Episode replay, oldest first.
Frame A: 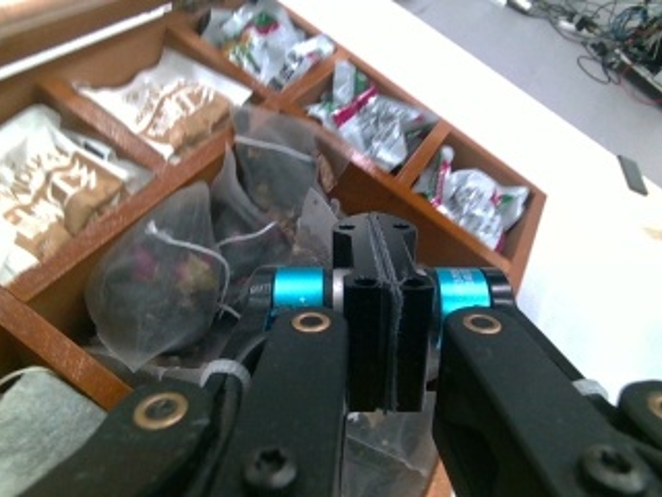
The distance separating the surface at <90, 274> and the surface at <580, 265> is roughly 28 centimeters.
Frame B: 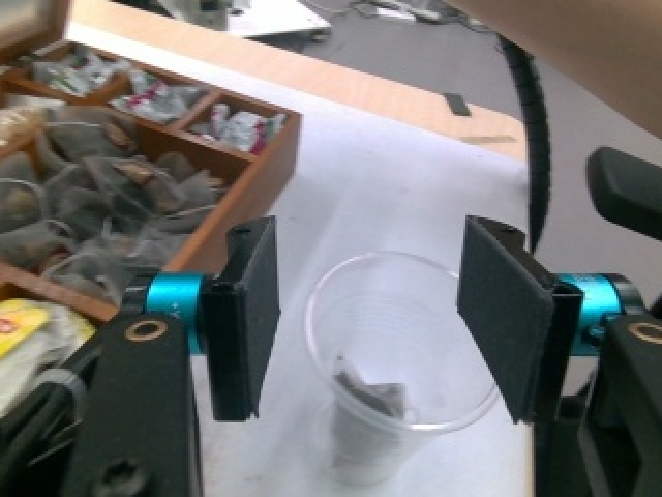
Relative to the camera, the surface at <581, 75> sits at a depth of 28 centimeters.
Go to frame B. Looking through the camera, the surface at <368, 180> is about 36 centimeters away.
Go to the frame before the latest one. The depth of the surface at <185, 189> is 15 centimeters.
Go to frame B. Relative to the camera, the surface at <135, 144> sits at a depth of 29 centimeters.
